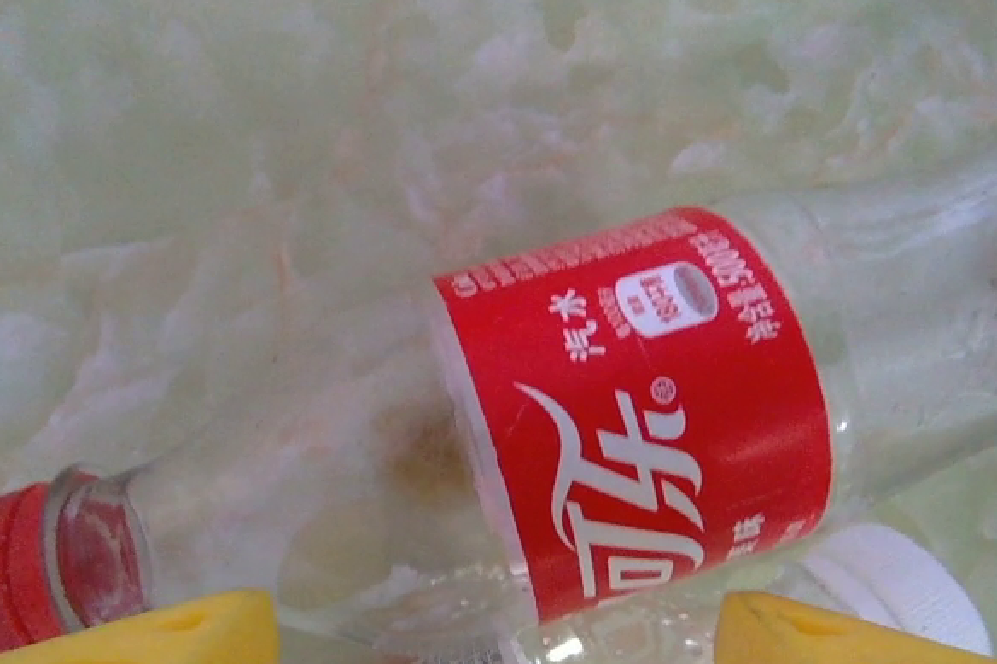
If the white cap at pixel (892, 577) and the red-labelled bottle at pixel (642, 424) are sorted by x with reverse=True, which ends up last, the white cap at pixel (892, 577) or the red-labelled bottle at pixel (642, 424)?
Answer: the red-labelled bottle
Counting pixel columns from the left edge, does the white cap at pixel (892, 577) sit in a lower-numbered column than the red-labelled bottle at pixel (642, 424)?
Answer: no
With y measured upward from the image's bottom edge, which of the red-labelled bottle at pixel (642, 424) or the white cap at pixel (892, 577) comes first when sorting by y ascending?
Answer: the white cap
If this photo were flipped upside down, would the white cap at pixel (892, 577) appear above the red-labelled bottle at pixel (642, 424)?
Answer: yes
